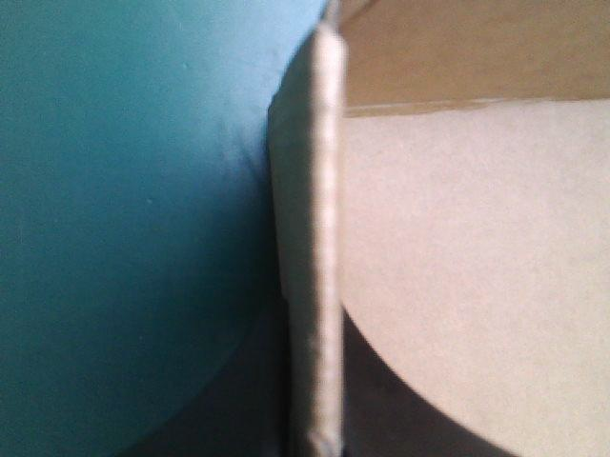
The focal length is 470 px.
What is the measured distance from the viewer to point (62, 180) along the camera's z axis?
14.3 cm

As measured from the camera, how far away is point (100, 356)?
15.1 centimetres

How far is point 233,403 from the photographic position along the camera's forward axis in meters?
0.071

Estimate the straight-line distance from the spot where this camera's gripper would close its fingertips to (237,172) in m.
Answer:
0.058

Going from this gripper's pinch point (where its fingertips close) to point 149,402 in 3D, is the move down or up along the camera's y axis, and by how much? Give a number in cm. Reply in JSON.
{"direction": "down", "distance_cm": 3.3}

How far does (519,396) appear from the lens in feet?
0.608

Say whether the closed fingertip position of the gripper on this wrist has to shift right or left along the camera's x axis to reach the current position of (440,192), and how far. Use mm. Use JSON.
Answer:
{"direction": "right", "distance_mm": 49}

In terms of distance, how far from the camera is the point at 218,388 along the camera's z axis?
7.6cm

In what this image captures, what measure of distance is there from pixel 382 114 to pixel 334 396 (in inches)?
4.30

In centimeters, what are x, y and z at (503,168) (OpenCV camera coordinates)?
(7.5, -1.3, 17.5)

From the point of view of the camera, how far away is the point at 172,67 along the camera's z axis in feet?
0.481

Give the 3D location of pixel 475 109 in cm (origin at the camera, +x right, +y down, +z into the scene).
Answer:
(6.2, -3.4, 16.9)

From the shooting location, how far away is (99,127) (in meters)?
0.144

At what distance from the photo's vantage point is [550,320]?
18.6 cm

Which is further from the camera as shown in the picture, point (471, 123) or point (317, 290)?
point (471, 123)

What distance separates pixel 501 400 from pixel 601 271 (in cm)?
6.4

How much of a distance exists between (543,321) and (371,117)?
0.106 meters

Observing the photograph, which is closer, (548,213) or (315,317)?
(315,317)

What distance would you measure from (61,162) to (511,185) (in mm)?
154

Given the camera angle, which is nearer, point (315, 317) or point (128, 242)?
point (315, 317)

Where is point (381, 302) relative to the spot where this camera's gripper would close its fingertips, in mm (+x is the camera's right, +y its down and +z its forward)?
(27, 3, 48)

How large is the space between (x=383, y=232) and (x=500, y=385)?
0.255 ft

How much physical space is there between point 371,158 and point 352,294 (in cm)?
4.8

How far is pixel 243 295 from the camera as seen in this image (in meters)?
0.157

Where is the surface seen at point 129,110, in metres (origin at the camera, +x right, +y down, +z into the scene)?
(-0.053, -0.029, 0.145)
